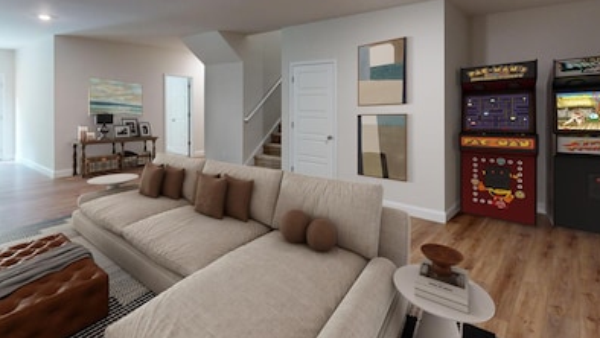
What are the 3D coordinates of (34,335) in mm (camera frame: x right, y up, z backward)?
(-1391, -851, -1815)

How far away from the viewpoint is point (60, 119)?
6010 mm

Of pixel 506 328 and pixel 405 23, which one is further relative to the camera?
pixel 405 23

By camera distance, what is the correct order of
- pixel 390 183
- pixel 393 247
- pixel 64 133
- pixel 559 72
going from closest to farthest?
1. pixel 393 247
2. pixel 559 72
3. pixel 390 183
4. pixel 64 133

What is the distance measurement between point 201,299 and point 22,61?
833cm

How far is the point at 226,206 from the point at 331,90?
8.71 feet

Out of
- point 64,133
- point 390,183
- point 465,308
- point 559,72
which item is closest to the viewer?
point 465,308

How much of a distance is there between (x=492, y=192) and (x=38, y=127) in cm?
792

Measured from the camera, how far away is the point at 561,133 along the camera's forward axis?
3.74m

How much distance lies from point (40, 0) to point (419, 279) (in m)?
4.80

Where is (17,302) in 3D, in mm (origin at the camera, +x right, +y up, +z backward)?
(-1492, -686, -1806)

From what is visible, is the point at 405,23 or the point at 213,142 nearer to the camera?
the point at 405,23

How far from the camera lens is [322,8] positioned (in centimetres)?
411

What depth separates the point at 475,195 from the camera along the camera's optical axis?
14.0 feet

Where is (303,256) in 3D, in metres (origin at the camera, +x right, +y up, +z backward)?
(0.01, -0.50, -2.13)

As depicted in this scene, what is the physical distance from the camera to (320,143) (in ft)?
16.5

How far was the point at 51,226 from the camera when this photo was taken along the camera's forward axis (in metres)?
3.70

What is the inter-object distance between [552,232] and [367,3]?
10.5 ft

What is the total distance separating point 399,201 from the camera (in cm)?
451

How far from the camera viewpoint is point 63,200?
4.67 m

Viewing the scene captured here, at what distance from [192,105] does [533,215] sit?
7.05 m

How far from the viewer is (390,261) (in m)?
2.25

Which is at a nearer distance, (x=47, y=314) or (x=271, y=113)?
(x=47, y=314)
